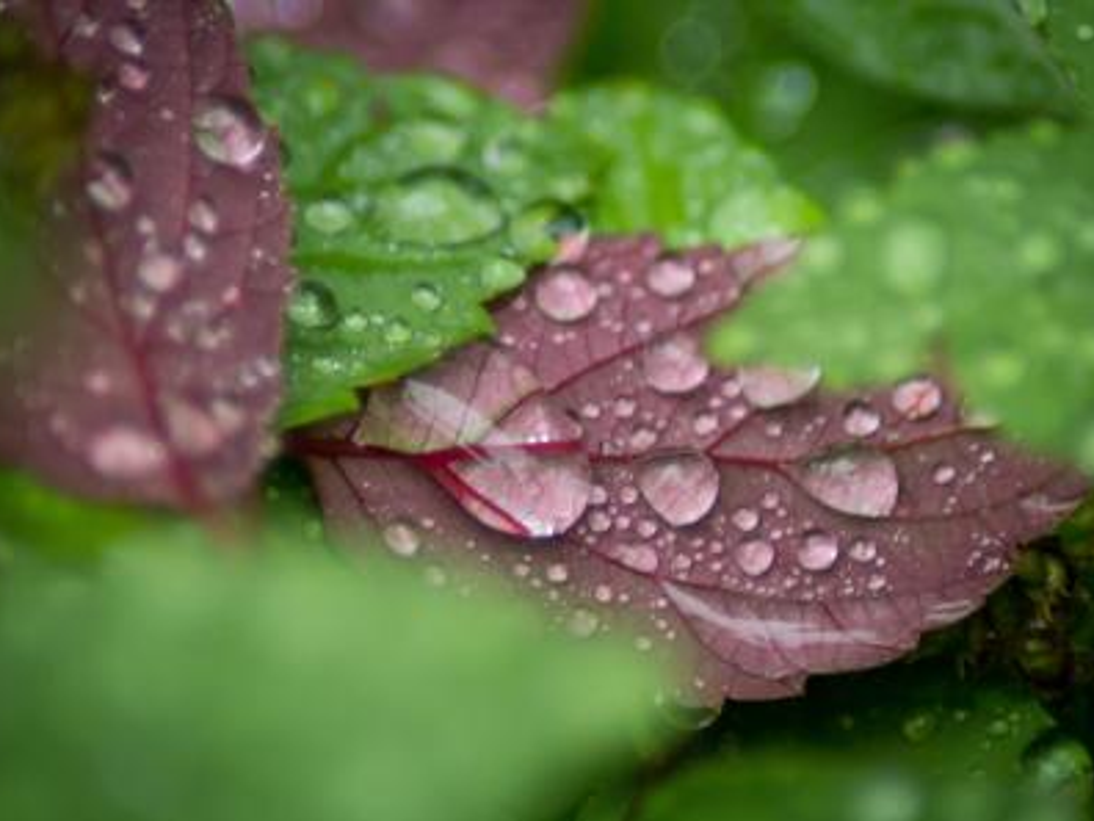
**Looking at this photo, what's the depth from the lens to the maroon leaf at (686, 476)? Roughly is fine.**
155 millimeters

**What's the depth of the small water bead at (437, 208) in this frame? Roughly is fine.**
166 millimeters

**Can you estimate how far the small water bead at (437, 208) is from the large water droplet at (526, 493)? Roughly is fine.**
21 millimeters

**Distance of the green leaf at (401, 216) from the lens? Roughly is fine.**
165 millimeters

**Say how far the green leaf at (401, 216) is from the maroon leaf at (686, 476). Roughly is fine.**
26 millimeters

